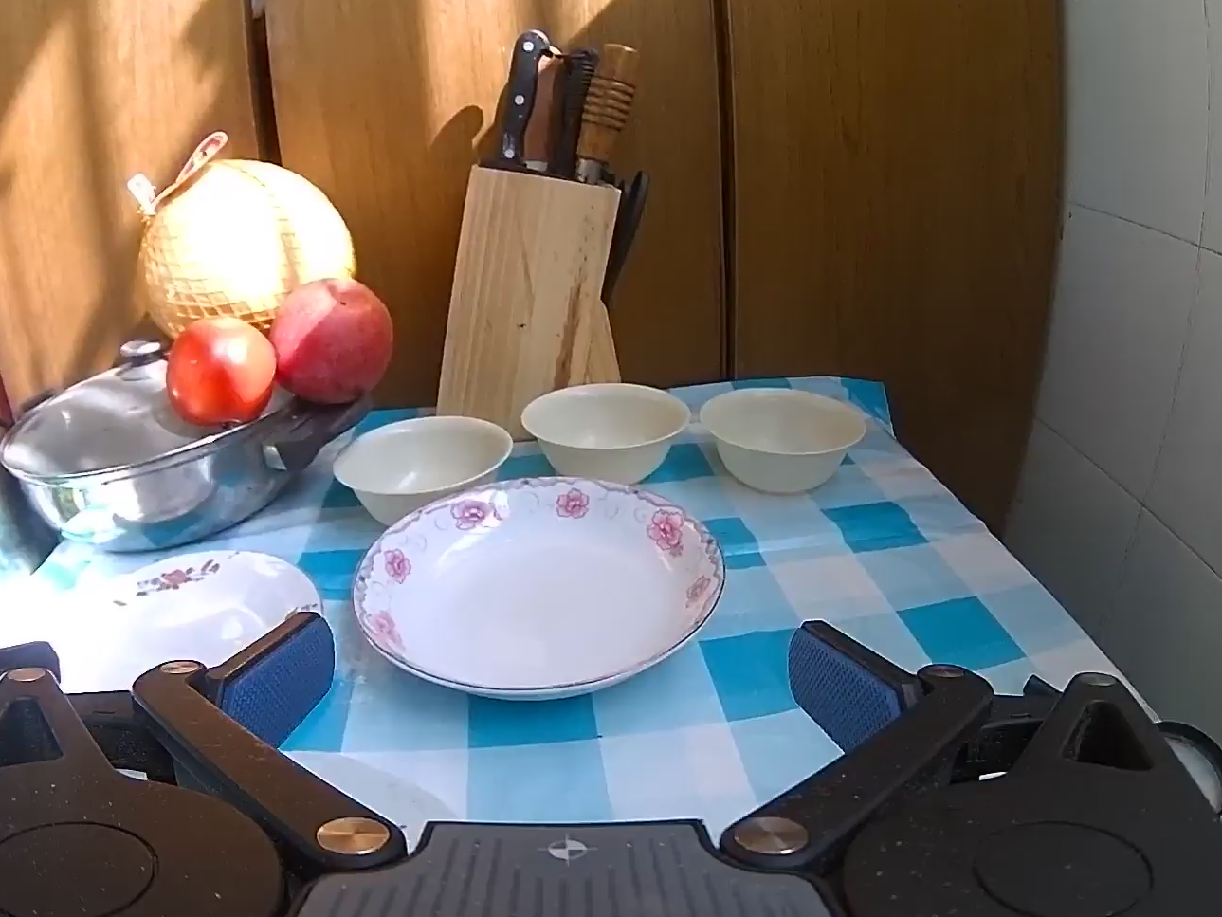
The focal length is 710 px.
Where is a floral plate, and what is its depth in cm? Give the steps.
Position in the image: (533, 585)
Edge pixels: (354, 587), (721, 587)
Size in the image = 721 - 354 = 367 px
Real size ≈ 18.0 cm
Depth = focal length · real size / size in the image = 710 · 18.0 / 367 = 34.8 cm
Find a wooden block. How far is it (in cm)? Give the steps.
Position in the image: (533, 247)
Edge pixels: (451, 294), (596, 315)
Size in the image = √((596 - 451)² + (315 - 294)²) = 147 px
Real size ≈ 11.0 cm
Depth = focal length · real size / size in the image = 710 · 11.0 / 147 = 53.1 cm
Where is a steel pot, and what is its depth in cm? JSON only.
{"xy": [101, 457], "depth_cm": 37.5}
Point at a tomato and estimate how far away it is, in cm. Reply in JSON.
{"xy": [223, 363], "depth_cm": 37.5}
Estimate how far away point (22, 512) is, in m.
0.425
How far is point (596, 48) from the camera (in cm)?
50.4
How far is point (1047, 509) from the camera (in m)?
0.671
